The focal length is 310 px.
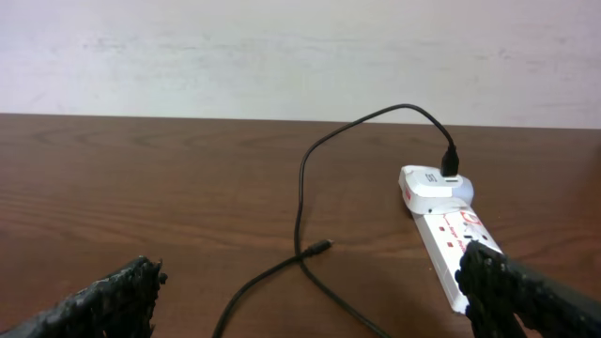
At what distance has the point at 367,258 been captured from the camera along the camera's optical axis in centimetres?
31.0

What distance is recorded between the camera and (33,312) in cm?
26.1

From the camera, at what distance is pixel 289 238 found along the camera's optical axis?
0.333 metres

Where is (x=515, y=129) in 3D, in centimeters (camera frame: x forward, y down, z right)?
(57.4, -7.3, 41.3)

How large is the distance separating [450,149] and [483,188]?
13.2cm

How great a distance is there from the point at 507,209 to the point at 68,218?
0.534 metres

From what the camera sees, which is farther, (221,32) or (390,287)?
(221,32)

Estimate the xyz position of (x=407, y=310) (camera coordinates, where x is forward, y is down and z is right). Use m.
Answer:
(0.261, 0.123, 0.094)

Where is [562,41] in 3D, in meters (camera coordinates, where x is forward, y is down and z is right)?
(0.506, -0.211, 0.443)

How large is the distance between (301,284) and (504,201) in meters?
0.289

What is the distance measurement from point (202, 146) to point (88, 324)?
0.467 m

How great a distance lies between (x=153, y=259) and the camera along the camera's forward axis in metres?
0.308

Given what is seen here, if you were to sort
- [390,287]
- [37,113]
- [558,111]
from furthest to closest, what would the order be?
[37,113] → [558,111] → [390,287]

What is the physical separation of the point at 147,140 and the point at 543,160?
65.2cm

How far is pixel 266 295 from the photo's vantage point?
274 millimetres

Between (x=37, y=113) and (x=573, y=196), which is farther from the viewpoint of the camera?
(x=37, y=113)

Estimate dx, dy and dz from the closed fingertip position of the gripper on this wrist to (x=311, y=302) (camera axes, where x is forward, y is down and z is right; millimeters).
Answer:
(173, 84, 12)

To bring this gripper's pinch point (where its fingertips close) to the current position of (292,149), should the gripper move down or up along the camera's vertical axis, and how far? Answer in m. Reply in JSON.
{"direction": "up", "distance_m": 0.064}

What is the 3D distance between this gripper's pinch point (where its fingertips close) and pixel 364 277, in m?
0.217

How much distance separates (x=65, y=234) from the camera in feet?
1.114

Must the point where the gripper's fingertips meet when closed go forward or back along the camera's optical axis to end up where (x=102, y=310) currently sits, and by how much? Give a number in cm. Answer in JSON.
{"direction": "back", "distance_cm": 2.6}

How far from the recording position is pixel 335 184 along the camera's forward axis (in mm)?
421

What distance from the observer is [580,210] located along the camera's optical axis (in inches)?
14.63

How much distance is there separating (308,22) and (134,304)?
0.527m

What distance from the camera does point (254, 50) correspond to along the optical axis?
1.793 ft

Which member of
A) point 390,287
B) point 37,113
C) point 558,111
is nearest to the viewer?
point 390,287
